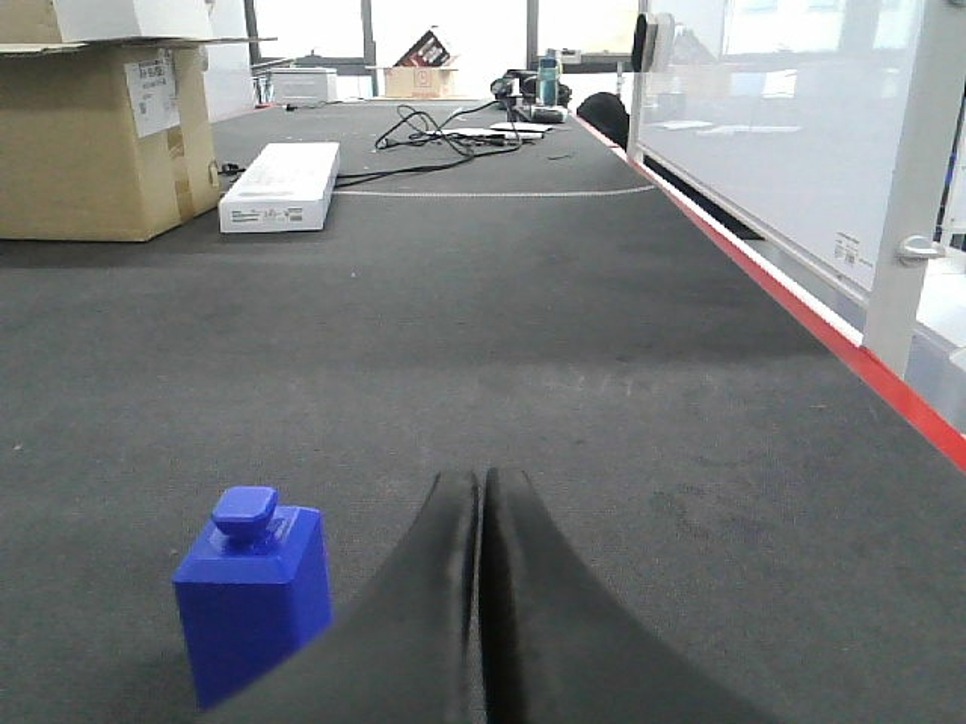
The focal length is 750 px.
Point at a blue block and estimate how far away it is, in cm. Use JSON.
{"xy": [252, 576], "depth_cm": 27.5}
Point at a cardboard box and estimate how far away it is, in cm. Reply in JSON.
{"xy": [106, 150], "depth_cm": 94.6}
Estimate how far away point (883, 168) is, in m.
0.650
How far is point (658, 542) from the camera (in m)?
0.402
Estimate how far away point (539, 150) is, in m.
1.791
